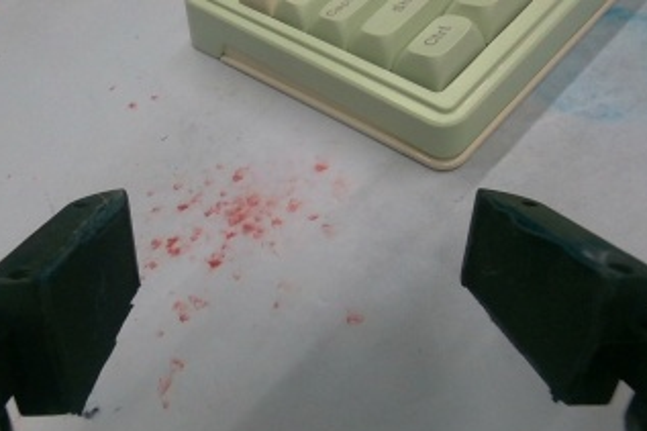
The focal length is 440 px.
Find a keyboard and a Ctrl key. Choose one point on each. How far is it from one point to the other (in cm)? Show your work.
Keyboard: pixel (417, 68), depth ≈ 13.2 cm
Ctrl key: pixel (448, 45), depth ≈ 12.8 cm
Offset across the image ≈ 0.9 cm
Depth offset = 13.2 − 12.8 = 0.4 cm
Straight-line distance = √(offset across the image² + depth offset²) = √(0.9² + 0.4²) = 1.0 cm
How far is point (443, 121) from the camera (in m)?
0.127
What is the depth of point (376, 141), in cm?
15.6
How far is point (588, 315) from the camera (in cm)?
7.0
